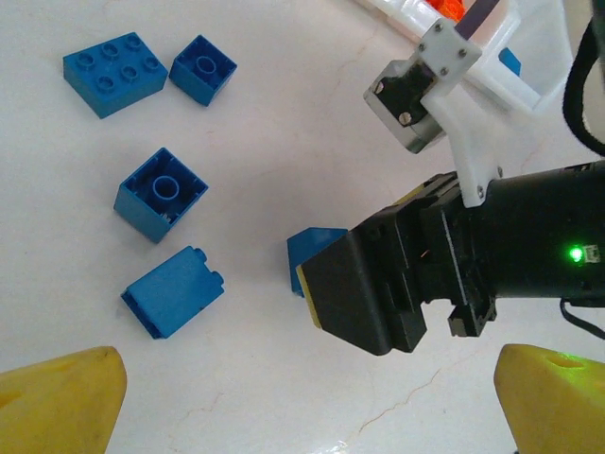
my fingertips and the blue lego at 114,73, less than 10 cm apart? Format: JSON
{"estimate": false}
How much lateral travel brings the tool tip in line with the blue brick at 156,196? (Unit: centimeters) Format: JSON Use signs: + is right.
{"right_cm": -7.6}
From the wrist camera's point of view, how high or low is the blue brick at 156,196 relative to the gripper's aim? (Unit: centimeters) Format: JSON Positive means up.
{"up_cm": 0.5}
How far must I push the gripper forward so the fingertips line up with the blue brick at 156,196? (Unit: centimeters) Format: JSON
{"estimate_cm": 10.6}
